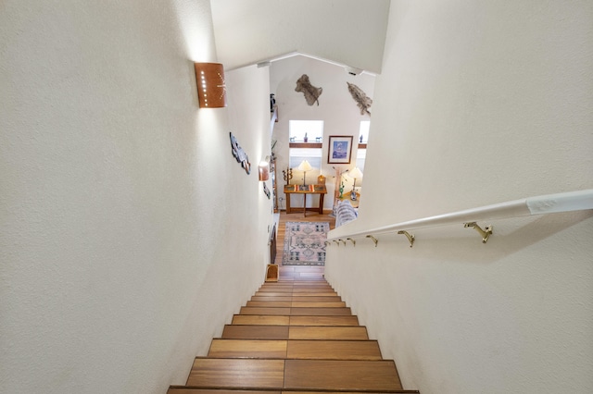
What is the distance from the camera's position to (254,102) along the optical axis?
361 cm

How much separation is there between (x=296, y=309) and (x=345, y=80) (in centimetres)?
595

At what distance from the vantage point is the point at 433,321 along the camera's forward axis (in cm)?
100

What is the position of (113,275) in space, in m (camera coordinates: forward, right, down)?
(0.78, -0.57, 0.24)

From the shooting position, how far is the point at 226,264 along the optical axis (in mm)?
2146

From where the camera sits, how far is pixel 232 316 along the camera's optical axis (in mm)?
2318

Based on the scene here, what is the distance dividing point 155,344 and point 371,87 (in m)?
7.01

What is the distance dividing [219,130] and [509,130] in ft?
5.65

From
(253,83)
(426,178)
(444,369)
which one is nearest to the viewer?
(444,369)

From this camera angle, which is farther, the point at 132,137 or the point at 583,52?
the point at 132,137

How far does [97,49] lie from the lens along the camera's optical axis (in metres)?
0.72

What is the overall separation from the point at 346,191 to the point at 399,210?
645 cm

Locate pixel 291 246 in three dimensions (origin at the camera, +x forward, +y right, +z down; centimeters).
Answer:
(677, -14, 134)

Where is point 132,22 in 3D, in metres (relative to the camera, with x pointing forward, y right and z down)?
(0.87, -0.57, -0.61)

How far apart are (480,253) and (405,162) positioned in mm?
782

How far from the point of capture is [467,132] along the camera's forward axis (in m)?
0.86

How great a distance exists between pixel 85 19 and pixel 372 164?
6.33ft

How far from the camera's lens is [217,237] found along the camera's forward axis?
1.86 m

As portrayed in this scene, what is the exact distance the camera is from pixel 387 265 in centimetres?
158

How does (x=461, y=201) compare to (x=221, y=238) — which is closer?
(x=461, y=201)

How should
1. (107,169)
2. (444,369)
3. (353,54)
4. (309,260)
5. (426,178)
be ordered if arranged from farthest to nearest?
(309,260) > (353,54) > (426,178) > (444,369) > (107,169)

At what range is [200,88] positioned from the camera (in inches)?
56.4
